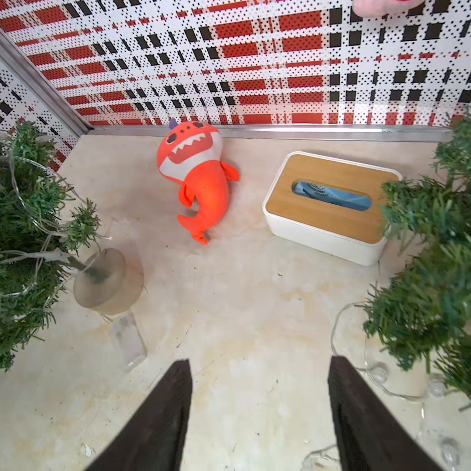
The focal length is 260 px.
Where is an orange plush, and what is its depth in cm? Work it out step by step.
Location: (189, 152)
Opposite edges: (180, 123), (218, 222)
Size in pixels = √((218 - 180)² + (222 - 123)²) = 106 px
True size ≈ 18.3 cm
Distance from the camera = focal length · true size / size in pixels = 260 · 18.3 / 106 = 44.9 cm
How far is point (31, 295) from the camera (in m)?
0.26
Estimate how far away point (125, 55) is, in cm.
55.4
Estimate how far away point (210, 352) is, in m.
0.38
